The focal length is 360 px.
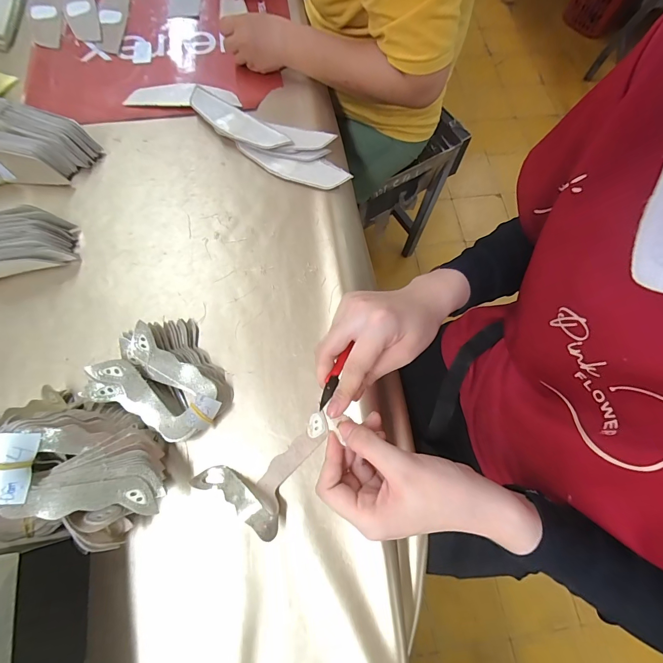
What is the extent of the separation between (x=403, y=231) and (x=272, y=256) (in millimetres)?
830

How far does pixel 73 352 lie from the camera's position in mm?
403

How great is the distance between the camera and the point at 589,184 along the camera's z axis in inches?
9.36

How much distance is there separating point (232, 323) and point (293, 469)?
18.1 centimetres

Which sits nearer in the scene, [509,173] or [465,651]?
[465,651]

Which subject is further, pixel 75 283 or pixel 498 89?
pixel 498 89

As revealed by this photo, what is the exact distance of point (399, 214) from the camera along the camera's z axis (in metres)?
1.126

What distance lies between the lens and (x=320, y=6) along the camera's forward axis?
1.751ft

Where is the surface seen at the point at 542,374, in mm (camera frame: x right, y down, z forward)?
(186, 38, 313)

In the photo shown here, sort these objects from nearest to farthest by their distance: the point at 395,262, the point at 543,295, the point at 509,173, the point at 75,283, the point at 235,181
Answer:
1. the point at 543,295
2. the point at 75,283
3. the point at 235,181
4. the point at 395,262
5. the point at 509,173

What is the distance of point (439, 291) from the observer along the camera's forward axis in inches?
12.61

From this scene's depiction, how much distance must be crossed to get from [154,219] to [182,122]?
17.2cm

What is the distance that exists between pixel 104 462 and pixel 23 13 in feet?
2.493

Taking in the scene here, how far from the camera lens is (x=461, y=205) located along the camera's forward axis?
1.364 m

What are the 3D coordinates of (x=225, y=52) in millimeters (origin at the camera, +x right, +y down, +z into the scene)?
(-166, -440, 559)

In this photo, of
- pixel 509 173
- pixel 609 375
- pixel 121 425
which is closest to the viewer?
pixel 609 375

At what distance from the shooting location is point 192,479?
14.23 inches

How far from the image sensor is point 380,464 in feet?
0.785

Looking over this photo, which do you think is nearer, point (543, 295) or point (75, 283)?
point (543, 295)

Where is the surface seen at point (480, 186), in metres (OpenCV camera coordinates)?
(0.587, -0.571, 1.397)

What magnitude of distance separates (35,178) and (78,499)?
42.3 cm

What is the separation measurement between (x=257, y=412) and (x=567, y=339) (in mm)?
301

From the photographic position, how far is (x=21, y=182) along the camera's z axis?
47.2 cm
